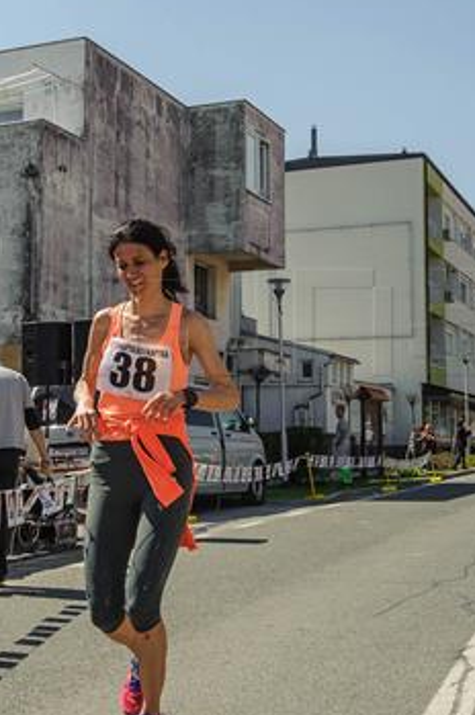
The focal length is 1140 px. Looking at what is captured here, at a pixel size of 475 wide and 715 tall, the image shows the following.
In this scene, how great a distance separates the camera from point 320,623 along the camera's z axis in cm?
774

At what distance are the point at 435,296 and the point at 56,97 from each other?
36.7 metres

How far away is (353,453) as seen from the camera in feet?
137

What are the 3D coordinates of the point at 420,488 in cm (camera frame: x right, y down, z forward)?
(429, 307, 2737)

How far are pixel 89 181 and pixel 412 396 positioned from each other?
3310cm

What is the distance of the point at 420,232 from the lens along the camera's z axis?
59.2 metres

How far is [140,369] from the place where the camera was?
15.0 ft

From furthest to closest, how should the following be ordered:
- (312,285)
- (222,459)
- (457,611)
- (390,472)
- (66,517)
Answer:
(312,285)
(390,472)
(222,459)
(66,517)
(457,611)

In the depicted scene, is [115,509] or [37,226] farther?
[37,226]

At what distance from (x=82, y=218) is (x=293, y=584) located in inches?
744

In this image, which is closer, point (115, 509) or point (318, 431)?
point (115, 509)

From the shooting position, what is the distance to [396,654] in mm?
6729

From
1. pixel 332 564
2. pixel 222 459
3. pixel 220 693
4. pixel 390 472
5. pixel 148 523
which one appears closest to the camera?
pixel 148 523

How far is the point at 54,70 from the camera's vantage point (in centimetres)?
2789

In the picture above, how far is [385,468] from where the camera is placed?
3592cm

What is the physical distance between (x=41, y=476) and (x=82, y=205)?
52.5 feet

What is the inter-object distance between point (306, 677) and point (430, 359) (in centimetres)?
5346

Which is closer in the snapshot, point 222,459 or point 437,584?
point 437,584

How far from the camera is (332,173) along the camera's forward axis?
6125 cm

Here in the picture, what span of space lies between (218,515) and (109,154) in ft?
42.3

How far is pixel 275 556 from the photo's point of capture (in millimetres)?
11792

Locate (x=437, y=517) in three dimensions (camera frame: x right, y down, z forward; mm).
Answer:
(2940, 2352, 17224)

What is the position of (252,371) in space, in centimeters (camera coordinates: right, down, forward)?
(48, 45, 3707)
